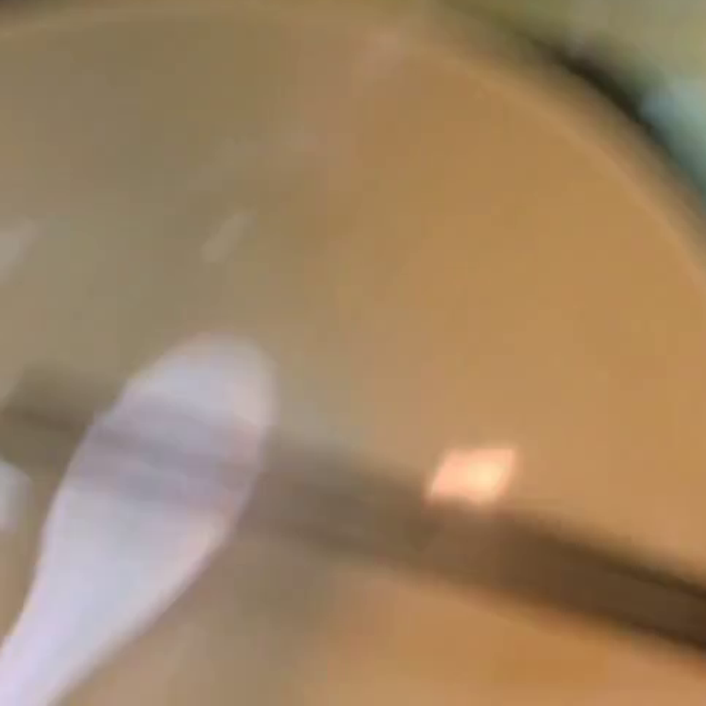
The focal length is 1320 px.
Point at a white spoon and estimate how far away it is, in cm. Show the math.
Position in the image: (126, 543)
Opposite edges: (53, 498), (198, 571)
Size in pixels = sqrt((198 - 53)**2 + (571 - 498)**2) = 162 px
Real size ~ 3.9 cm
Distance from the camera = focal length * real size / size in pixels = 1320 * 3.9 / 162 = 31.8 cm
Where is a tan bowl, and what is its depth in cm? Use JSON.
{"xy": [152, 160], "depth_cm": 29.7}
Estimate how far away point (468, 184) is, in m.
0.285
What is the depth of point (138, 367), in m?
0.321
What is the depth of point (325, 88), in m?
0.286
